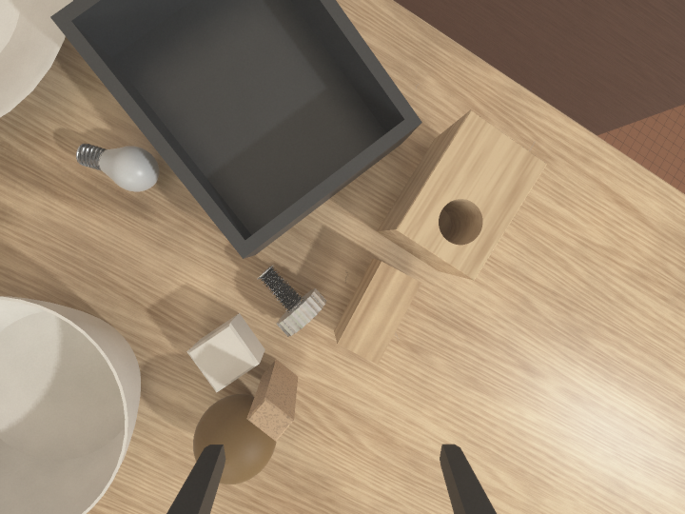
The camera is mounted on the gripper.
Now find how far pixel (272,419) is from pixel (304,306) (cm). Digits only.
5.4

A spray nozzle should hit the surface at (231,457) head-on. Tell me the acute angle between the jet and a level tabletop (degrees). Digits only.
82

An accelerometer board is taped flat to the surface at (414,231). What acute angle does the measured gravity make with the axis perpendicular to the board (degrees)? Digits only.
0

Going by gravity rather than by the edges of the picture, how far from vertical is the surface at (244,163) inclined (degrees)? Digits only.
90

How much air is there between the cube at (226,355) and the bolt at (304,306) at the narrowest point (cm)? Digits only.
1.7

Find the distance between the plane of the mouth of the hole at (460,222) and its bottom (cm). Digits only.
3.8

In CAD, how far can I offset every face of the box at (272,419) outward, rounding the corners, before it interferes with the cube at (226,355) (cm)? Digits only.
0.9

